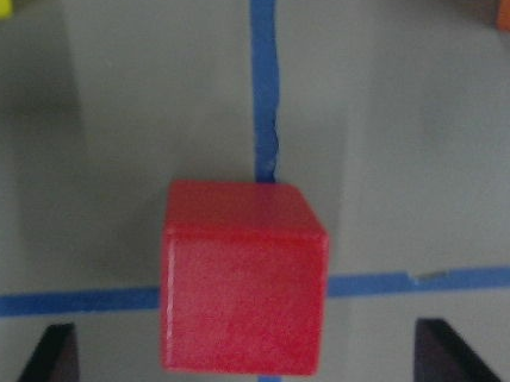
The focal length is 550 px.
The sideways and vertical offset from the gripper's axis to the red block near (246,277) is 1 mm right and 16 mm up.
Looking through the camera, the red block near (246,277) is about 162 mm away.
